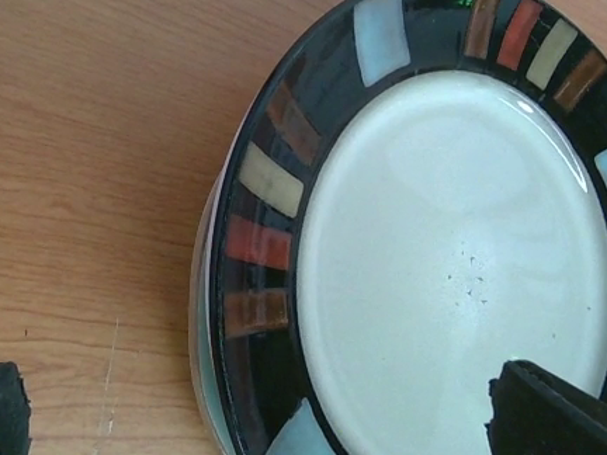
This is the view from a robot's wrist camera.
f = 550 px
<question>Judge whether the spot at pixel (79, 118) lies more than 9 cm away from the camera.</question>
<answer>Yes</answer>
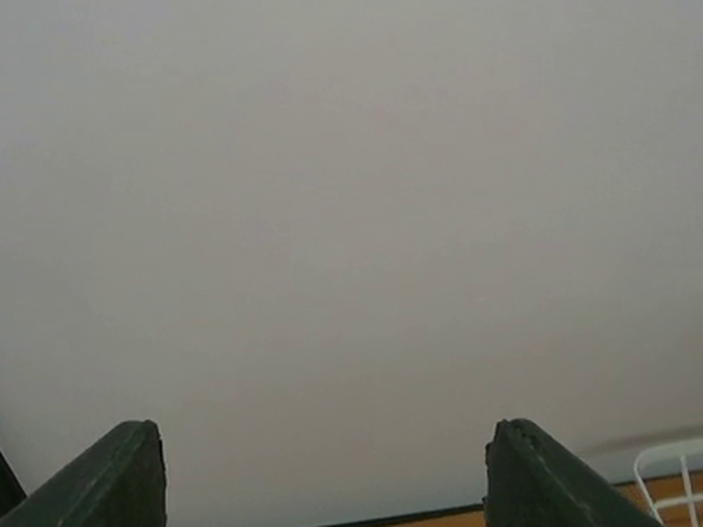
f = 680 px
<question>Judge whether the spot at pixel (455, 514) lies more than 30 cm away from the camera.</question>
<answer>Yes</answer>
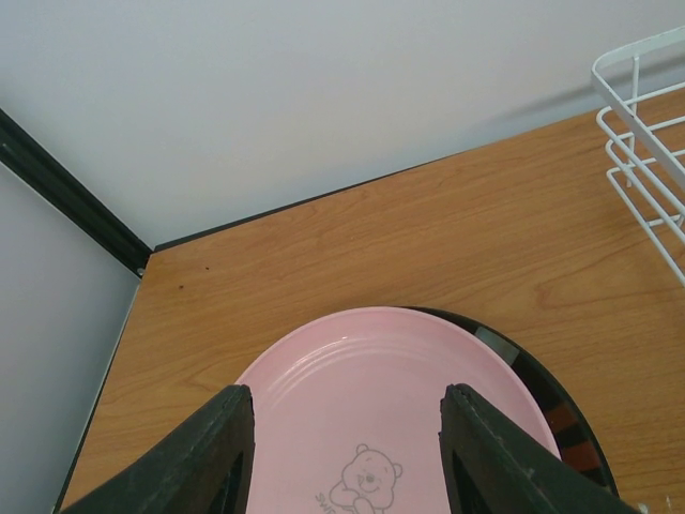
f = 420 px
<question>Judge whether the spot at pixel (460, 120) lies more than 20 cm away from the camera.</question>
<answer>Yes</answer>
